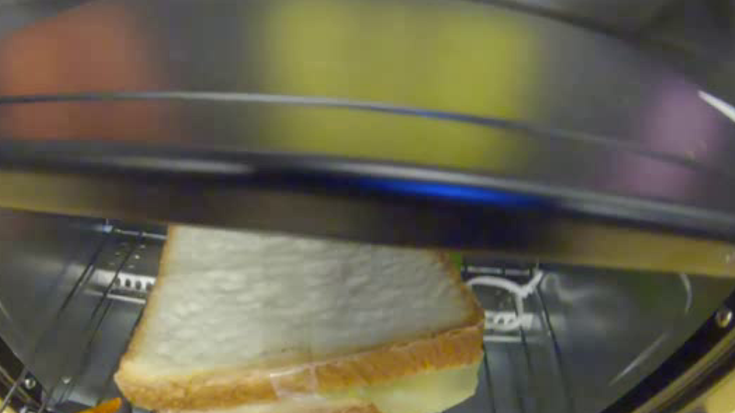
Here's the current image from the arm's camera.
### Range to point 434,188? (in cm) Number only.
6.2

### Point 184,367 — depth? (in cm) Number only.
9.5

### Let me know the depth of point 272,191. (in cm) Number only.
6.0

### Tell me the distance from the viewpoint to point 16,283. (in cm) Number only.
13.5

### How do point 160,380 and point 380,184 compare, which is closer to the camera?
point 380,184

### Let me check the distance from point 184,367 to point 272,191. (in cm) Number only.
6.4

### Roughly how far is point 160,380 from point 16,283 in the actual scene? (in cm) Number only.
9.7

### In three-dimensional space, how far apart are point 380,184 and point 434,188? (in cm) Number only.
0.8

